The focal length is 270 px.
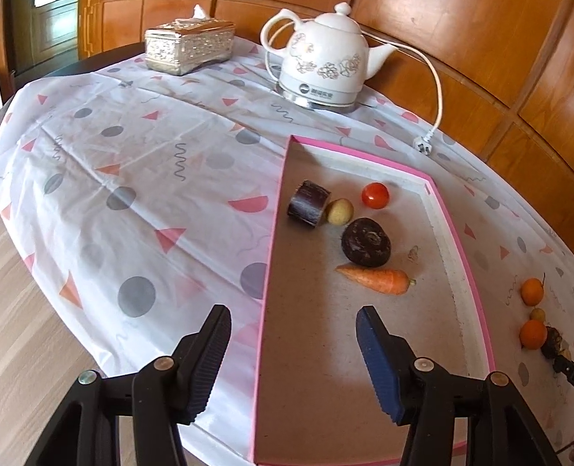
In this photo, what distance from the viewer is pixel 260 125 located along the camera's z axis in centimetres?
34.0

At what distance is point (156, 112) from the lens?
0.324m

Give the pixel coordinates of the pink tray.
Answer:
(463,249)

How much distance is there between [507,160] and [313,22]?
0.453m

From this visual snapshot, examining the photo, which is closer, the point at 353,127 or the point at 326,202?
the point at 326,202

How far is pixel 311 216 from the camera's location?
0.711 ft

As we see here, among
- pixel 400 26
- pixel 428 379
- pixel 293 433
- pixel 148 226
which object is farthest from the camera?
pixel 400 26

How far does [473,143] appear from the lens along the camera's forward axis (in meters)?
0.435

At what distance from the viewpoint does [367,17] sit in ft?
1.294

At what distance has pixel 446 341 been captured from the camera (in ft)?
0.625

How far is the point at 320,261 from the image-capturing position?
21.6 cm

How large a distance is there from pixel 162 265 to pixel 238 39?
2.054ft

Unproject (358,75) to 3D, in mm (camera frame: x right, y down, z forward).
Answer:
(115, -259, 380)

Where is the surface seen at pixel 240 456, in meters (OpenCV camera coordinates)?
(-0.031, 0.143, 0.129)

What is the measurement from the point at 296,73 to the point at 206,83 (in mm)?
154

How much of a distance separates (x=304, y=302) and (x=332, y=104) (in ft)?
1.156

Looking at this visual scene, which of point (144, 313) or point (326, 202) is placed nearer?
point (144, 313)

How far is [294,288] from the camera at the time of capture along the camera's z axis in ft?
0.642
